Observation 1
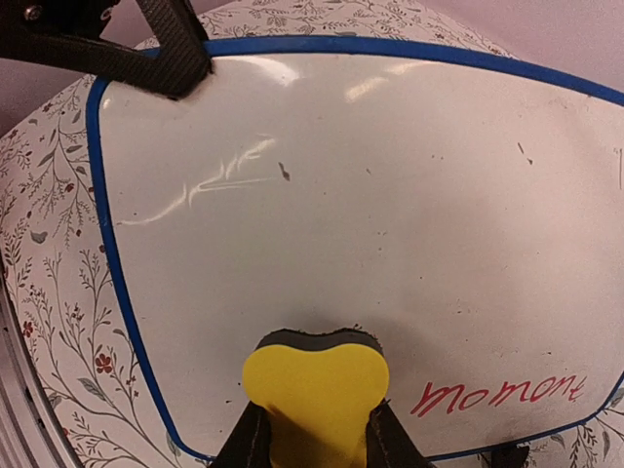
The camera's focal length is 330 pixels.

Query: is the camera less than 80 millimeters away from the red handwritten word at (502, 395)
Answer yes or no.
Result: No
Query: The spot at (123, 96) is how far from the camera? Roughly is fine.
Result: Roughly 92 millimeters
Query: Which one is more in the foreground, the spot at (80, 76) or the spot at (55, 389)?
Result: The spot at (55, 389)
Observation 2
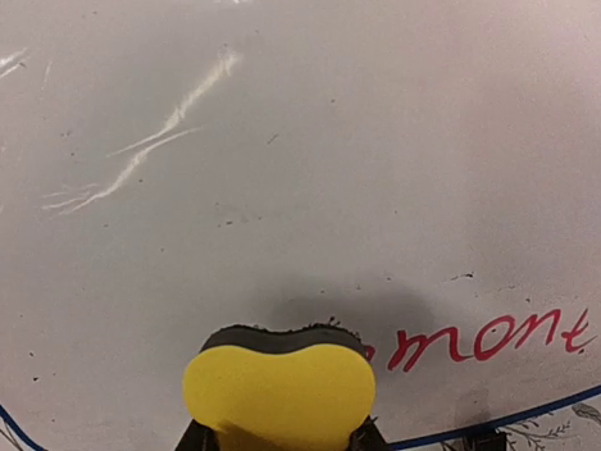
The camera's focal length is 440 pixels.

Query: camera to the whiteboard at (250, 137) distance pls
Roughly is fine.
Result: Roughly 101 millimeters
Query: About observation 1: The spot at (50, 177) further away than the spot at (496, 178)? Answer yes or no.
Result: Yes
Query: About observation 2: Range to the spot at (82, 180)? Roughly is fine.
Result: Roughly 104 millimeters
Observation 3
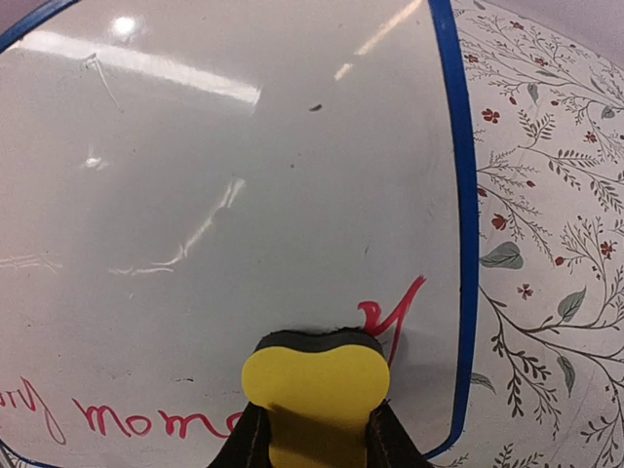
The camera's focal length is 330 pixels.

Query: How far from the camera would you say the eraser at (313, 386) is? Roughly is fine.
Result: Roughly 78 millimeters
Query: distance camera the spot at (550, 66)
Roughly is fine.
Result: Roughly 264 millimeters
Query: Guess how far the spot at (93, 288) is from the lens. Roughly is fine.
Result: Roughly 88 millimeters
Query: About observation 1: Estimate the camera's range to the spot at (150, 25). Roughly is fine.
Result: Roughly 77 millimeters
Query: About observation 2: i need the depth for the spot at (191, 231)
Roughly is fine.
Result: Roughly 112 millimeters
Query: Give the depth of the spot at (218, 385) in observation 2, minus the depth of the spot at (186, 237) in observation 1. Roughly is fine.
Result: -30 millimeters
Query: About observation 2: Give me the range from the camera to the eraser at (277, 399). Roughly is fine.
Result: Roughly 80 millimeters
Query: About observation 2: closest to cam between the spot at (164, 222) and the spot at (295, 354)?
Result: The spot at (295, 354)
